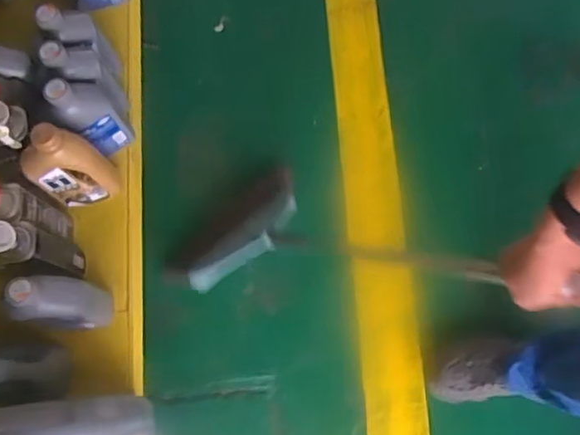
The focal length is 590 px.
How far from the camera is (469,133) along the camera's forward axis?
54.54 inches

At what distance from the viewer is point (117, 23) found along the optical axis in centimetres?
132.6

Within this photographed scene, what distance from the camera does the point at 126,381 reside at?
0.987 m

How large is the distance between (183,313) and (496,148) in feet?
2.656

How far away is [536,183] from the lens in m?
1.368

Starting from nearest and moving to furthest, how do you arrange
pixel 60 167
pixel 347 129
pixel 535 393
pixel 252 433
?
pixel 60 167 < pixel 535 393 < pixel 252 433 < pixel 347 129

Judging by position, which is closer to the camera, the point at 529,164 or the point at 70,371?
the point at 70,371

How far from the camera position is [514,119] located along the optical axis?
1.379 metres

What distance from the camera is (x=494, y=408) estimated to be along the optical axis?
1.128m

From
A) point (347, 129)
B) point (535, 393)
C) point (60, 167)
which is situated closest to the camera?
point (60, 167)

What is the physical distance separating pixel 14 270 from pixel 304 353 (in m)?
0.576

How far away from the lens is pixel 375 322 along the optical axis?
122.6cm

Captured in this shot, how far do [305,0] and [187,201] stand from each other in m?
0.769

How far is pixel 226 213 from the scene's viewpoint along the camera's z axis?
131.6cm

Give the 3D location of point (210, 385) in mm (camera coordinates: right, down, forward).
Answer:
(-157, 333, 1195)

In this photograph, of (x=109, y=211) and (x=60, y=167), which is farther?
(x=109, y=211)

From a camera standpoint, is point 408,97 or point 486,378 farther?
point 408,97

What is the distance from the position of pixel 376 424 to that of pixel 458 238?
45.9cm

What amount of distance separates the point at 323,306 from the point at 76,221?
20.13 inches

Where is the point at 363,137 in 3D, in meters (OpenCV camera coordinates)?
(0.171, -0.185, 1.348)

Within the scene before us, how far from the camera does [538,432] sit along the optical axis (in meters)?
1.105

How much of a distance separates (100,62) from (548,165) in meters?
1.004

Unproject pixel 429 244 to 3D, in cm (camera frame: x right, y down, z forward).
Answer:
(32.2, 6.2, 135.0)
